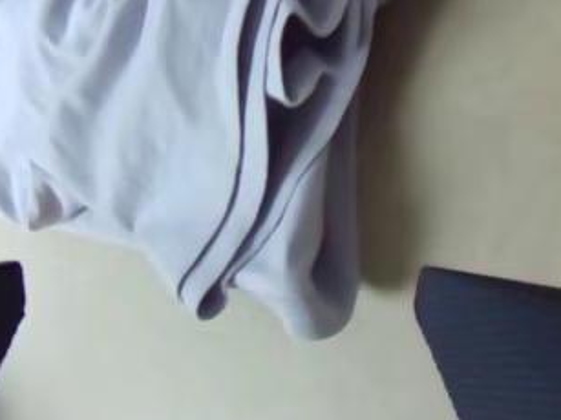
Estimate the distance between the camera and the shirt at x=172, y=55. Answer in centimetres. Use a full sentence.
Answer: The photo places the shirt at x=172, y=55 at a depth of 23.8 cm.
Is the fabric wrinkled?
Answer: Yes, it is
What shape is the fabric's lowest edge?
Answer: Rounded
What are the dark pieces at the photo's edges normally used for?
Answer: Gripping and holding things
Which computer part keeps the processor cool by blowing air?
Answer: The fan
